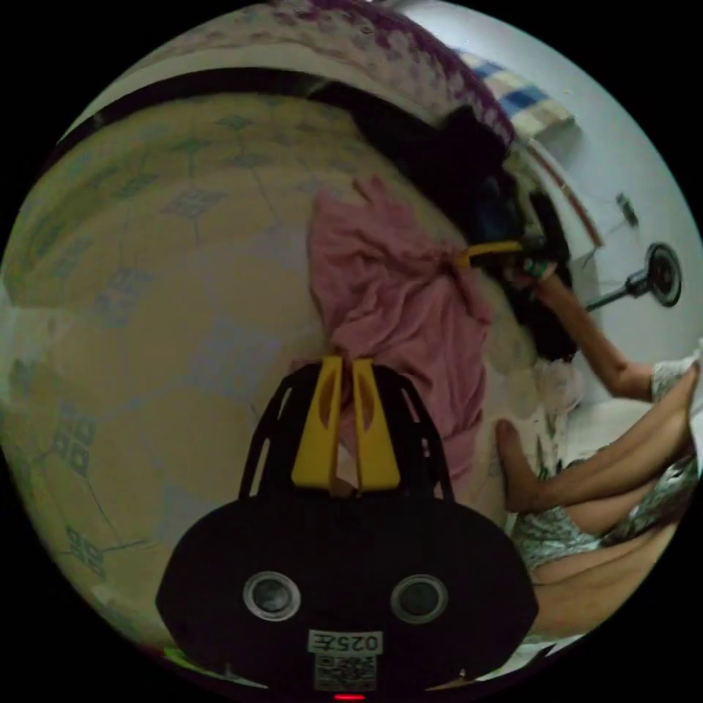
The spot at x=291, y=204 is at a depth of 0.23 meters.
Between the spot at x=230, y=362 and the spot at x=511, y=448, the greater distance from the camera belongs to the spot at x=511, y=448.
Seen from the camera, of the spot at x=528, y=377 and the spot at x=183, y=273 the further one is the spot at x=528, y=377.
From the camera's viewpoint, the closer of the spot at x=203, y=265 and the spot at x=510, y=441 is the spot at x=203, y=265.
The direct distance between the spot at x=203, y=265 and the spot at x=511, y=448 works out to 0.55 meters.
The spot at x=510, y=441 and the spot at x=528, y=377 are 0.29 meters apart.
